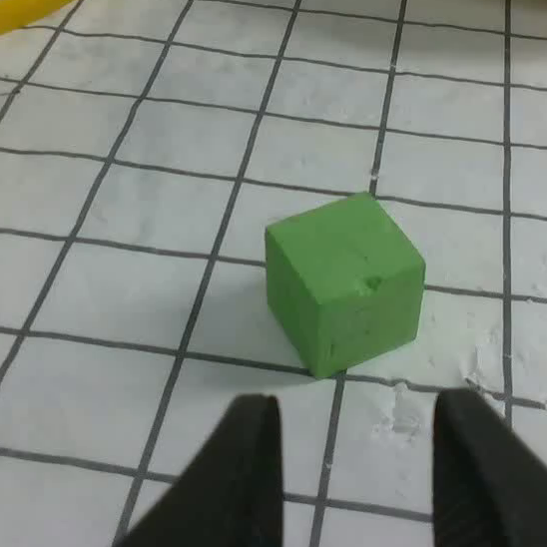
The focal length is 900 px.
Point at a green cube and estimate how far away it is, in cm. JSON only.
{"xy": [341, 257], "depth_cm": 24.8}
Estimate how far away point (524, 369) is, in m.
0.27
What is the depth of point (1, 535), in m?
0.23
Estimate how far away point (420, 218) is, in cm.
31.3
